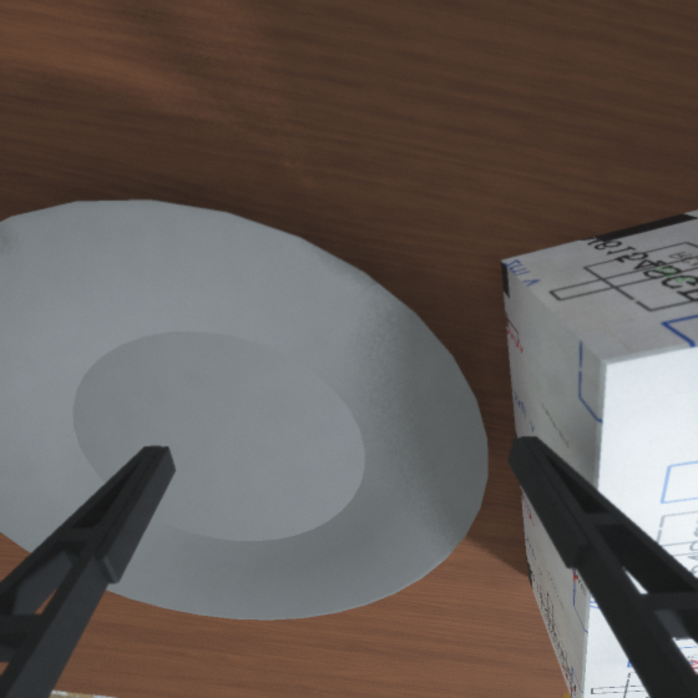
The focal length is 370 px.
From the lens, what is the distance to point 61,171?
12.0 cm

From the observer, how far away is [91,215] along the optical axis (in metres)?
0.105

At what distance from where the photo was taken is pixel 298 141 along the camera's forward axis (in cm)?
11.3

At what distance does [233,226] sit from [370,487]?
0.138 metres

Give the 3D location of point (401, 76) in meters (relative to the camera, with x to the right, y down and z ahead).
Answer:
(0.015, -0.076, 0.104)

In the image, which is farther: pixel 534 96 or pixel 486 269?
pixel 486 269

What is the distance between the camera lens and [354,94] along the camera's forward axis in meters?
0.106

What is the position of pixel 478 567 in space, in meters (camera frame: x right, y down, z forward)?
(0.079, 0.134, 0.228)

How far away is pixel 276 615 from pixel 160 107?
257 millimetres

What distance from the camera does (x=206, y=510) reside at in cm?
20.2

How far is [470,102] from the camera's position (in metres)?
0.106

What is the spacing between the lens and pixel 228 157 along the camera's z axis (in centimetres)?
11.6

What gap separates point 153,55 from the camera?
0.103m

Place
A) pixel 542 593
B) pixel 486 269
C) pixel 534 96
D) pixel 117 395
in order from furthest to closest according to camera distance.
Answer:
pixel 542 593 > pixel 117 395 > pixel 486 269 > pixel 534 96

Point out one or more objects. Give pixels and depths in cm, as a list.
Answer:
- plate (246, 404): 16.2 cm
- box (608, 413): 8.0 cm

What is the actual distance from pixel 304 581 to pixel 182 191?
8.31 inches

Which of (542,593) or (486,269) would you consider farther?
(542,593)

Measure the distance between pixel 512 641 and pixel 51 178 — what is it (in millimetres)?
382
